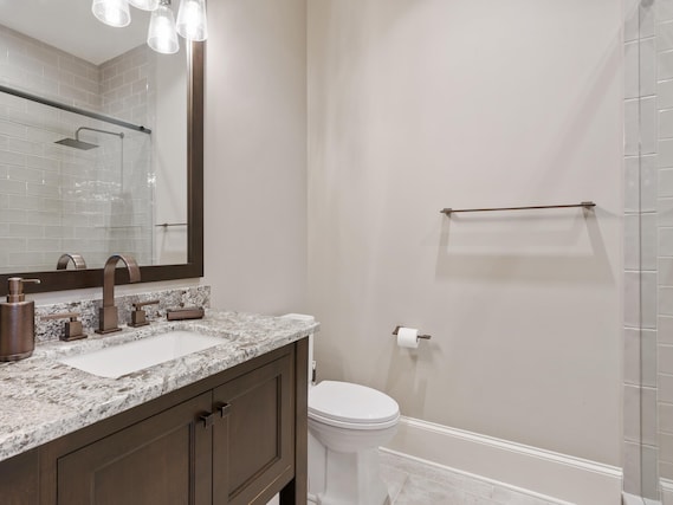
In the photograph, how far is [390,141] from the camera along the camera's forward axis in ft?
6.72

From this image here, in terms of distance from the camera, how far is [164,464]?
30.9 inches

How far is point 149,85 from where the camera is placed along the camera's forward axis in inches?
55.1

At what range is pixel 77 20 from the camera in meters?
1.19

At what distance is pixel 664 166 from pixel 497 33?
939 millimetres

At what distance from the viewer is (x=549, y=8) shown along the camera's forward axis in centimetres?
168

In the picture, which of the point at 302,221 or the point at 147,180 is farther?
the point at 302,221

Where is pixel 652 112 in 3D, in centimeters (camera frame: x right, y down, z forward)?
(126, -56, 149)

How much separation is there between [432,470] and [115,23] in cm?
238

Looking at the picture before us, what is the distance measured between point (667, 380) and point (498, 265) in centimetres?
76

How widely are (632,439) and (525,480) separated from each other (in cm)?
49

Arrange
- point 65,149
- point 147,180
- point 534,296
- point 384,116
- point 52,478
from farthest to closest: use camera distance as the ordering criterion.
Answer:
point 384,116
point 534,296
point 147,180
point 65,149
point 52,478

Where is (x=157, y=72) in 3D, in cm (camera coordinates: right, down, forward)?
(-70, -71, 143)

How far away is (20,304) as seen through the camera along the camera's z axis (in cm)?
88

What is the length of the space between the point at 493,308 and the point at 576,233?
1.61 ft

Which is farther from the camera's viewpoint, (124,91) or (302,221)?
(302,221)

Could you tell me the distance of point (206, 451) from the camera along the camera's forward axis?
2.86ft

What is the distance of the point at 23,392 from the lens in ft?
2.27

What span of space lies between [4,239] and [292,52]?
1.75m

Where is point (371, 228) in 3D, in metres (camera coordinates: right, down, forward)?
(0.20, -0.14, 2.12)

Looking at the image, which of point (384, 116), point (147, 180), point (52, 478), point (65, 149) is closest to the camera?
point (52, 478)

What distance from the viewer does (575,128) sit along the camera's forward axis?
164 centimetres

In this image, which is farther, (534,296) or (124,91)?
(534,296)
